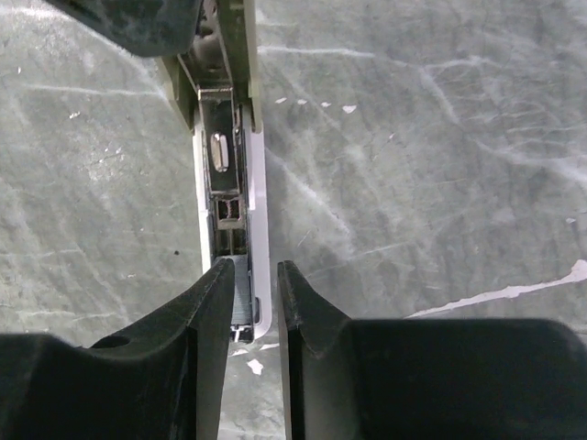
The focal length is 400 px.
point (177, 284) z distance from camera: 18.4 cm
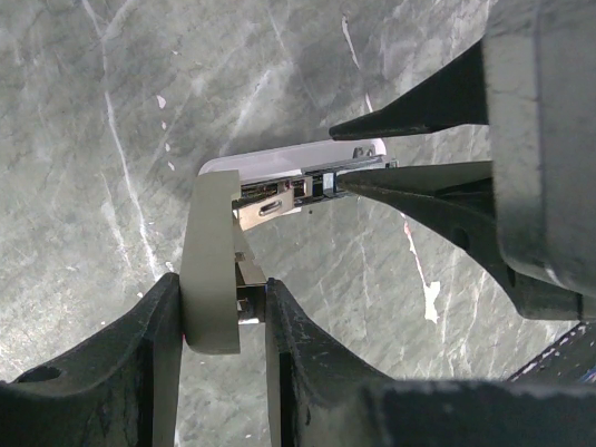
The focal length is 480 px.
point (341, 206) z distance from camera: 27.9 cm
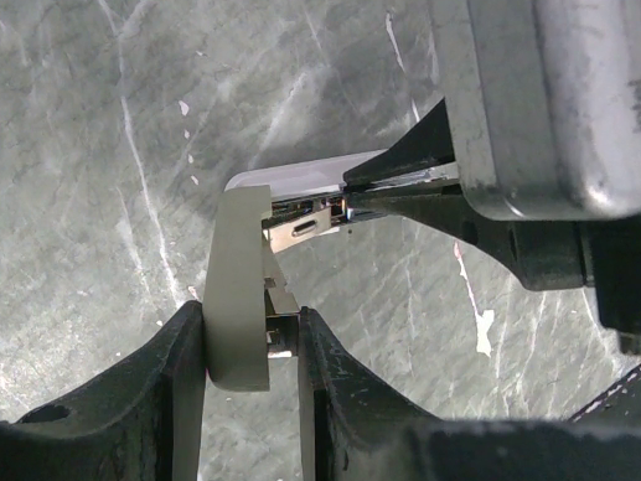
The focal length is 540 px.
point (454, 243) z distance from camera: 30.3 cm
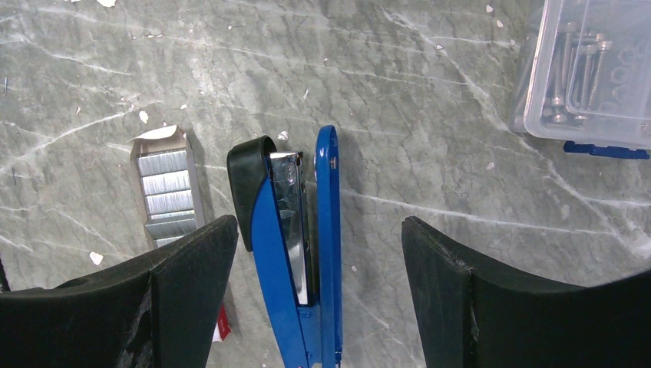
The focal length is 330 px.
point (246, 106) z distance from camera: 21.4 cm
